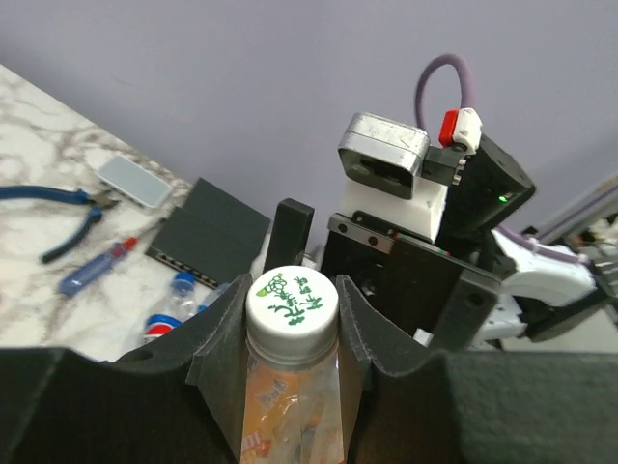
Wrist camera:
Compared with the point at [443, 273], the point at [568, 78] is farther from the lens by 14 inches.
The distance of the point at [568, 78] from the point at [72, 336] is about 30 inches.
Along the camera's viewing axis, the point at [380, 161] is 7 inches out.
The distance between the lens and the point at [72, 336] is 17 inches.
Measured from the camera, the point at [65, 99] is 26 inches away.
